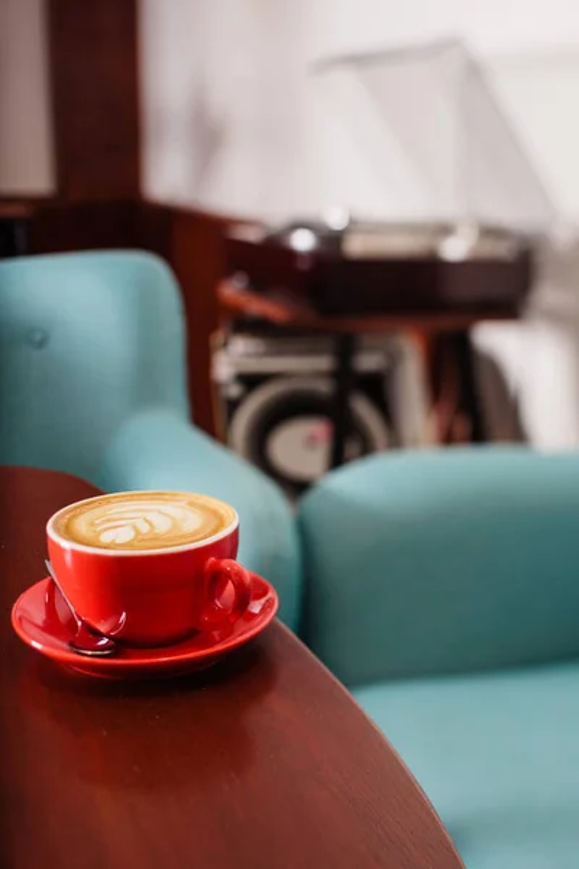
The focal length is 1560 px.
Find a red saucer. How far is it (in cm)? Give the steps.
Position in the image: (165, 661)
Opposite edges: (15, 629), (255, 635)
Span in pixels = √((255 - 15)² + (635 - 629)²) = 240 px
Real span ≈ 13.1 cm
Distance from the camera = focal length · real span / span in pixels = 1560 · 13.1 / 240 = 85.2 cm
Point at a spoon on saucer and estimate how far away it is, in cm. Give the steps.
Position in the image: (83, 629)
Opposite edges: (45, 559), (102, 656)
Span in pixels = √((102 - 45)² + (656 - 559)²) = 113 px
Real span ≈ 6.1 cm
Distance from the camera = focal length · real span / span in pixels = 1560 · 6.1 / 113 = 84.2 cm
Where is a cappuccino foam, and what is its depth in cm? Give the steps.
Position in the image: (144, 520)
Opposite edges: (54, 525), (235, 516)
Span in pixels = √((235 - 54)² + (525 - 516)²) = 181 px
Real span ≈ 10.3 cm
Distance from the camera = focal length · real span / span in pixels = 1560 · 10.3 / 181 = 88.8 cm
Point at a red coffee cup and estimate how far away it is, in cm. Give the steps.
Position in the image: (152, 585)
Opposite edges: (58, 580), (249, 591)
Span in pixels = √((249 - 58)² + (591 - 580)²) = 191 px
Real span ≈ 10.3 cm
Distance from the camera = focal length · real span / span in pixels = 1560 · 10.3 / 191 = 84.1 cm
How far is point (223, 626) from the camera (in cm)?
86.1
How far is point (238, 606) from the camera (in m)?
0.867
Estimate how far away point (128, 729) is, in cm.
78.7
